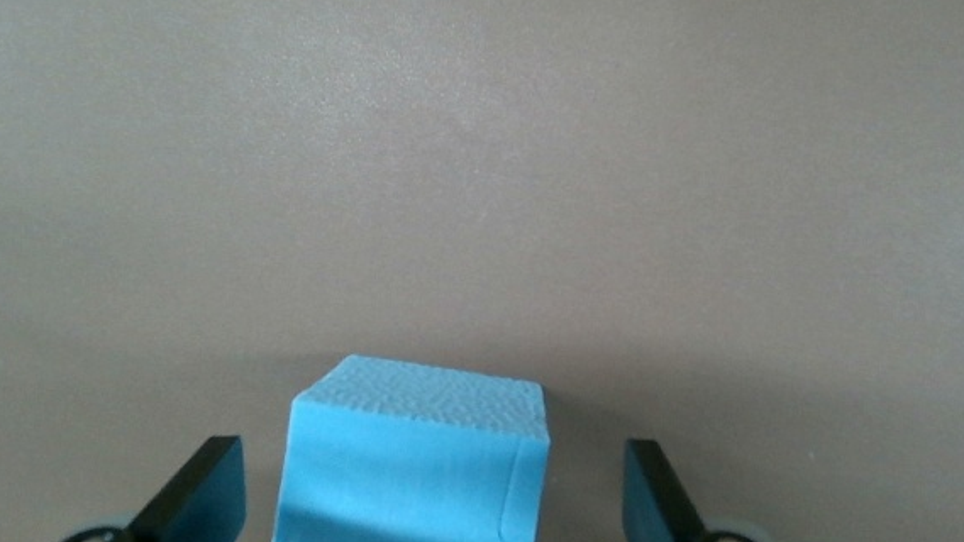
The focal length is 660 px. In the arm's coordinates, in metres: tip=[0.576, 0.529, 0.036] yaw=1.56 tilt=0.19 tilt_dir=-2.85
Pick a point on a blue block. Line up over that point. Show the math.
Blue block: pixel (414, 492)
Going straight down, the gripper lands at: (440, 452)
Offset right in the image ≈ -0.003 m
Offset up in the image ≈ -0.002 m
Image right, in the arm's axes = (cos(yaw), sin(yaw)) = (cos(1.56), sin(1.56)) = (0.011, 1.000)
Image up, in the arm's axes = (-sin(yaw), cos(yaw)) = (-1.000, 0.011)
Move = offset right * image right + offset up * image up = -0.003 * (0.011, 1.000) + (-0.002) * (-1.000, 0.011) = (0.002, -0.003) m
Target = tip + move = (0.576, 0.529) + (0.002, -0.003) = (0.578, 0.526) m
Length of the move = sqrt(0.002^2 + (-0.003)^2) = 0.004 m
Lined up before the move (within 0.02 m)? 0.004 < 0.02, so yes
